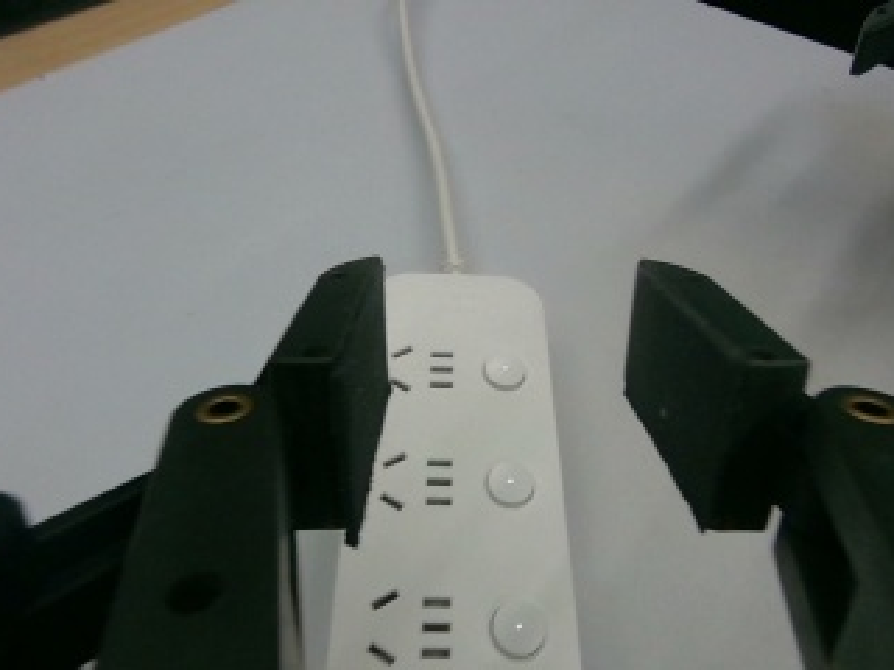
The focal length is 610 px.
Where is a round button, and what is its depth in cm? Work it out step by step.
Pixel: (518, 621)
Endpoints: (493, 629), (546, 629)
Size in the image = 546 − 493 = 53 px
Physical size ≈ 1.5 cm
Depth = focal length × physical size / size in the image = 610 × 1.5 / 53 = 17.3 cm
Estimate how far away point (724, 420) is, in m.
0.08
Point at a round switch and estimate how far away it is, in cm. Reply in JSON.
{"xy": [504, 372], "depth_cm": 21.5}
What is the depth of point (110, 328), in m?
0.25
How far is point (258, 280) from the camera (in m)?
0.27
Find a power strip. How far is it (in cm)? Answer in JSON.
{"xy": [456, 576], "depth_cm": 17.4}
